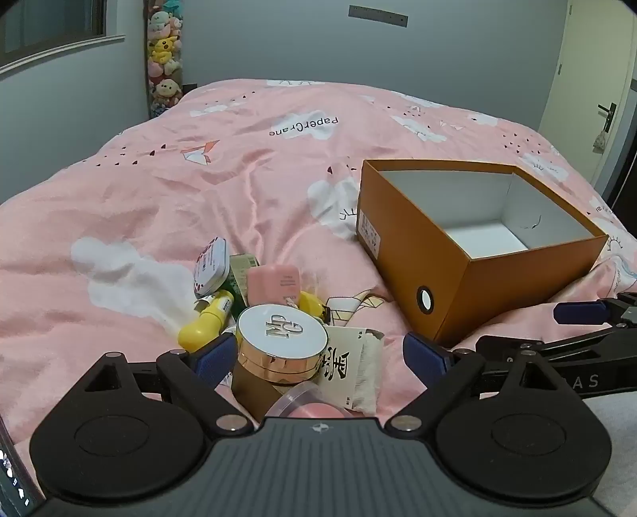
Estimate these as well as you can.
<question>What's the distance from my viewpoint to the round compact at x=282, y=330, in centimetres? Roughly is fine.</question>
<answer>Approximately 23 centimetres.</answer>
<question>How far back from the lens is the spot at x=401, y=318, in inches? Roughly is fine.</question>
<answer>That's 12 inches.</answer>
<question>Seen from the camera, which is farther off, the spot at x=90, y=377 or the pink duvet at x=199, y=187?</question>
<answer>The farther one is the pink duvet at x=199, y=187.</answer>
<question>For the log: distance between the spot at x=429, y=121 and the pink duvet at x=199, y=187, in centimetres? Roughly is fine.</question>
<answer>Around 86 centimetres.</answer>
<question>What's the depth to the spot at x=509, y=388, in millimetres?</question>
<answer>Maybe 67 millimetres.</answer>
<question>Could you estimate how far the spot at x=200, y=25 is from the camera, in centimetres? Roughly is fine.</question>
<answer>Approximately 148 centimetres.</answer>
